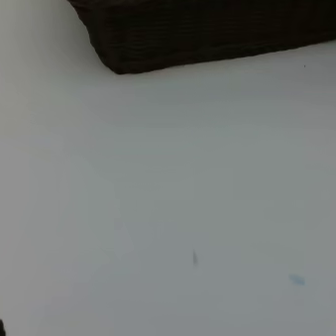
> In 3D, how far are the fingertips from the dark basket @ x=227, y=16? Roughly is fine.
42 centimetres
